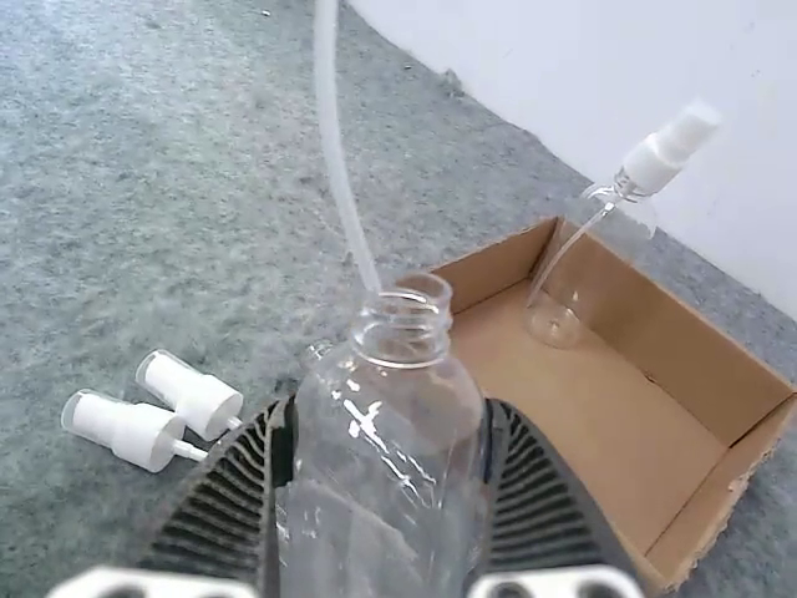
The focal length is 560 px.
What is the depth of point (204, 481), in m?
0.097
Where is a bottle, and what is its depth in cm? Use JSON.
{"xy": [386, 497], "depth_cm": 12.0}
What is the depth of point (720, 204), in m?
0.476
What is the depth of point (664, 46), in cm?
45.6
